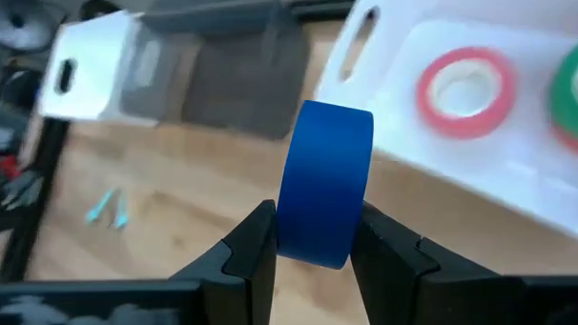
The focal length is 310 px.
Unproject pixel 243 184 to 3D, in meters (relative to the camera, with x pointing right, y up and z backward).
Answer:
(-0.050, -0.024, -0.343)

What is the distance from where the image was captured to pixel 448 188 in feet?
0.805

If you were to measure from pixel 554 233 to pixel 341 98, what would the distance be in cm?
17.3

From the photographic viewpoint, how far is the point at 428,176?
0.834 feet

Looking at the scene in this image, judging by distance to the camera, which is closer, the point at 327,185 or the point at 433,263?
the point at 433,263

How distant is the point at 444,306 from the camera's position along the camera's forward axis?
0.051 m

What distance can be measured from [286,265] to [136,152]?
0.966 feet

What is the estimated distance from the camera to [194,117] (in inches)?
15.84

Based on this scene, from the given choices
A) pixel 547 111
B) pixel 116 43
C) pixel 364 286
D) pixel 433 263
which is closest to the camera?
pixel 433 263

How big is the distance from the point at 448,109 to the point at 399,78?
53mm

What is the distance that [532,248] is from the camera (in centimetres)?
21.2

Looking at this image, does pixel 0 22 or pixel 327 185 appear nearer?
pixel 327 185

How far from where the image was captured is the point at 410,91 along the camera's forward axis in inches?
10.42

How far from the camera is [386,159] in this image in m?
0.274

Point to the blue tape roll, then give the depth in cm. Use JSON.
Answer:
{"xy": [325, 174], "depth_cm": 9.1}

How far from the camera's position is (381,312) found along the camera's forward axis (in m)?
0.077

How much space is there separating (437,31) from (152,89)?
12.47 inches

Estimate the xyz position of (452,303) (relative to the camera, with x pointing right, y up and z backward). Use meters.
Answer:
(0.026, -0.023, -0.049)

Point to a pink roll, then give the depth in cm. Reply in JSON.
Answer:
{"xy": [465, 79], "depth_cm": 23.5}
